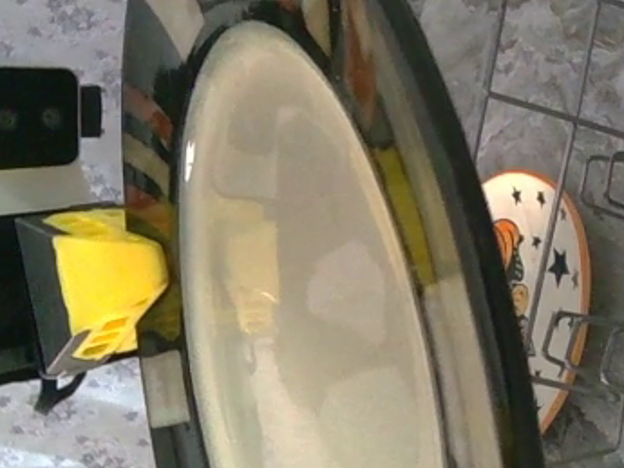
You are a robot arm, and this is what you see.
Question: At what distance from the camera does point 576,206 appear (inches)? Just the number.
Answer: 18.6

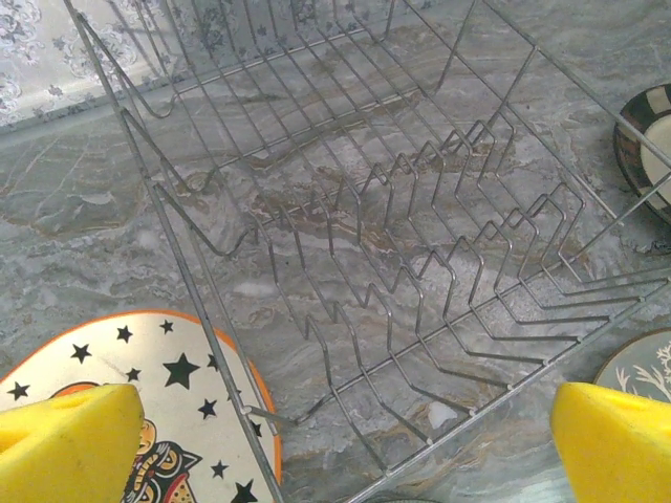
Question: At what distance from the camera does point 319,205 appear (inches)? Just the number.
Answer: 15.4

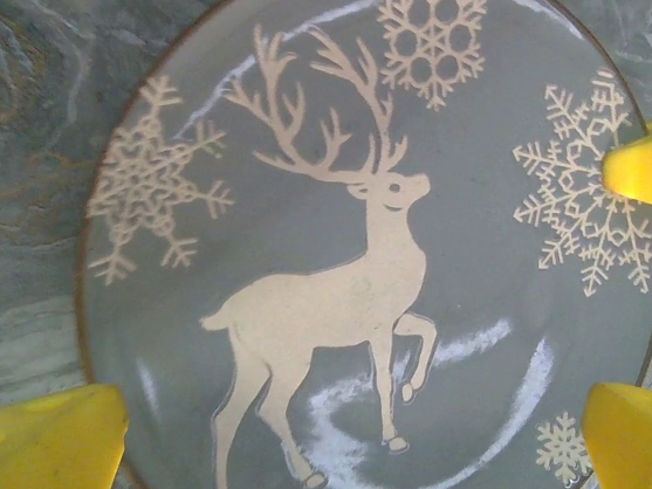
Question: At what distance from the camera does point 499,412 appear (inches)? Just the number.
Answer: 7.4

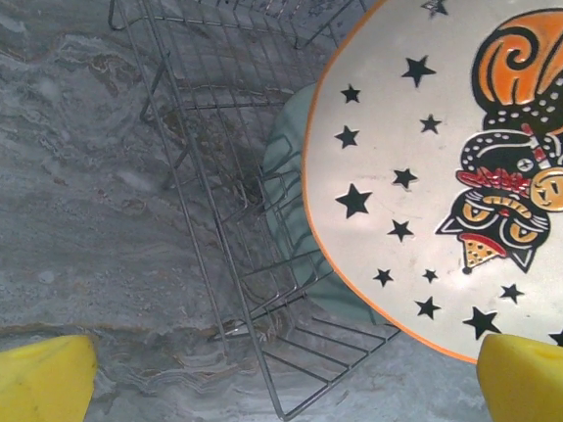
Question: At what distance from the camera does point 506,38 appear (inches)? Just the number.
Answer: 6.8

